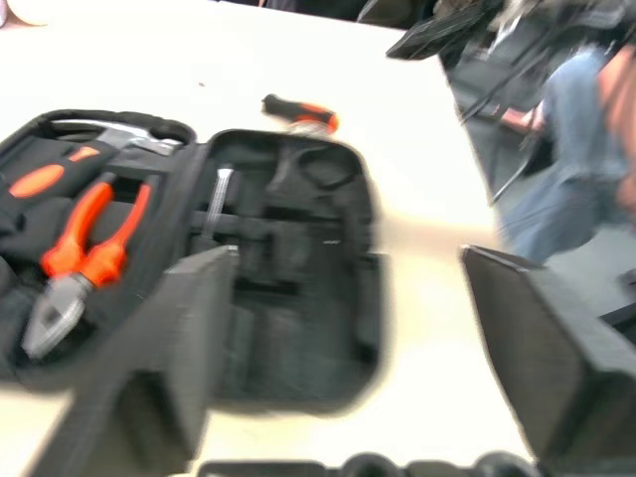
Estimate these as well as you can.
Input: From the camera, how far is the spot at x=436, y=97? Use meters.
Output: Approx. 0.514 meters.
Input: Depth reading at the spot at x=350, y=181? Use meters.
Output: Approx. 0.330 meters.
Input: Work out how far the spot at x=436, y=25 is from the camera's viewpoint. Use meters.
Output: Approx. 0.265 meters.
